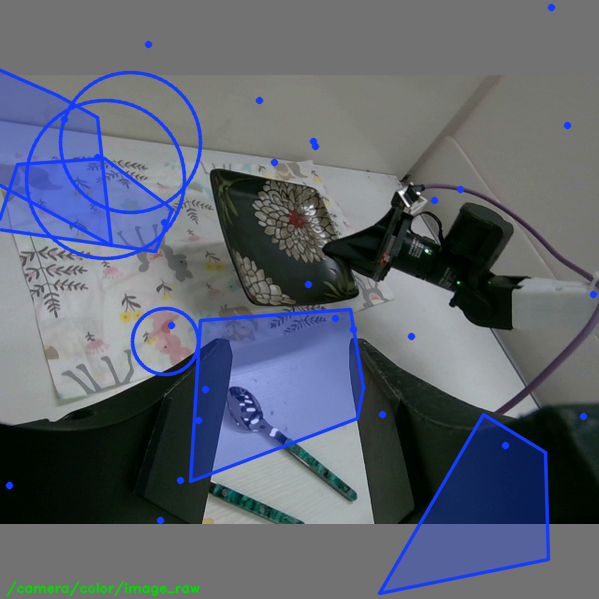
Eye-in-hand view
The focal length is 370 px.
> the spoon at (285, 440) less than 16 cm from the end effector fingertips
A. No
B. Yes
A
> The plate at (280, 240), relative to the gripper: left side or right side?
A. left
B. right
A
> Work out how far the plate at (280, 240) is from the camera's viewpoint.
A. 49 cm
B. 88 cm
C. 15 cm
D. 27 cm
A
